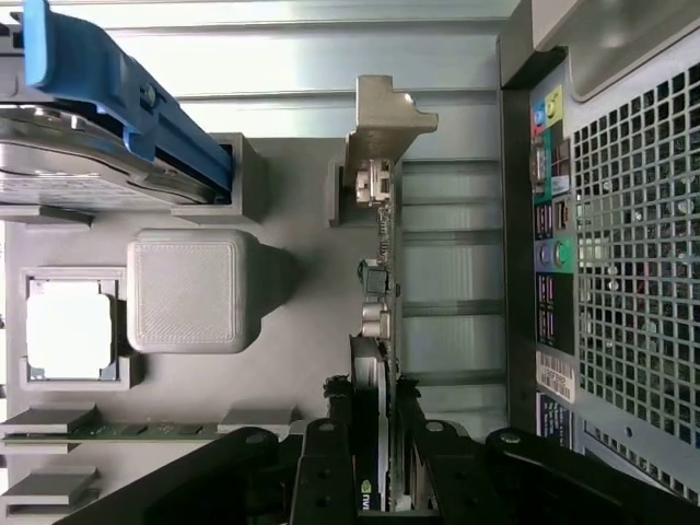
1. Can you tell how far pixel [558, 391] is from the camera?
A: 362 mm
B: 206 mm
C: 637 mm
D: 117 mm
B
2. Quick one: depth of pixel [60, 431]?
A: 214 mm
B: 115 mm
A
3. Say how far pixel [538, 450] is from pixel [637, 422].
A: 44 mm
B: 157 mm
C: 23 mm
D: 83 mm
D
4. Give me the direct distance from pixel [68, 431] to pixel [553, 131].
A: 763 mm
B: 463 mm
C: 281 mm
D: 170 mm
C
